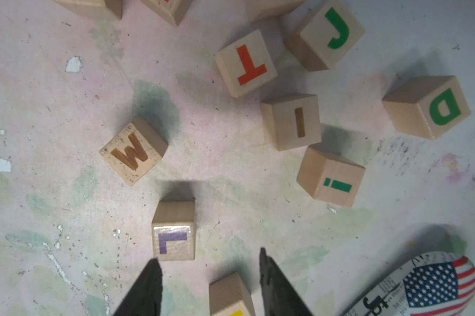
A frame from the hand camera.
Distance from the fingertips to the light-wood letter block at (427, 107): 17.1 centimeters.
